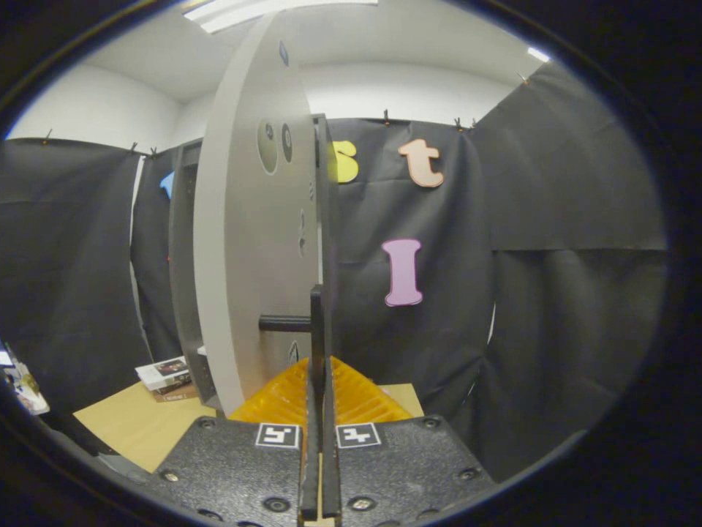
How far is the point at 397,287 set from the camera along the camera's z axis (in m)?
0.995

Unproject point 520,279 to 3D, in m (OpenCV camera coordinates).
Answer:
(0.706, 0.063, 0.808)

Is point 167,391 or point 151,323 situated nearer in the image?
point 167,391

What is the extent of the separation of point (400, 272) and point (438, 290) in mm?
197

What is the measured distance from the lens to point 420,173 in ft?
3.241

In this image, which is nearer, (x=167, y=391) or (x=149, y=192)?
(x=167, y=391)

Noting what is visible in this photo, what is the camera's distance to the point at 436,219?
3.209ft

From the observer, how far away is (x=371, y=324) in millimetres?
1016

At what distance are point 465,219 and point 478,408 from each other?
1106mm

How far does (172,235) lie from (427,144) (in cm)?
112.1

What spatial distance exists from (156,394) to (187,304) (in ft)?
1.704

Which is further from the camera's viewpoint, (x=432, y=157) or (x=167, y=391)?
(x=432, y=157)

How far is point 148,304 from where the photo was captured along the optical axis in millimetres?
906

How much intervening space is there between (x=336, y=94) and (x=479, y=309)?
1.603 meters

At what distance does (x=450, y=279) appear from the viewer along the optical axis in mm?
995

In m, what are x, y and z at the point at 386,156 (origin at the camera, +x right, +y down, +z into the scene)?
(0.178, -0.563, 0.997)

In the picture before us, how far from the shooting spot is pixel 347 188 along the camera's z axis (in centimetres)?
100.1

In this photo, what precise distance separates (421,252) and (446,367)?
2.145 ft

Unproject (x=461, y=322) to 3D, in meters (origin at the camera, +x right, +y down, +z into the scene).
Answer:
(0.520, 0.300, 0.997)

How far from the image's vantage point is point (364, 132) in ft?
3.270

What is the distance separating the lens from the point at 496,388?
0.835 m
